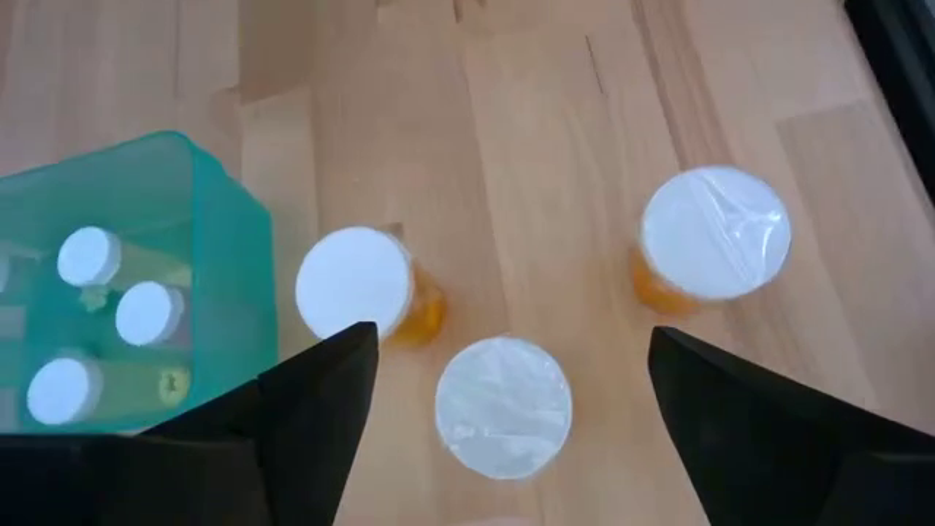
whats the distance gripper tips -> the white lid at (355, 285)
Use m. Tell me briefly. approx 0.090 metres
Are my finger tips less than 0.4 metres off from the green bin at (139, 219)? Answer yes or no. Yes
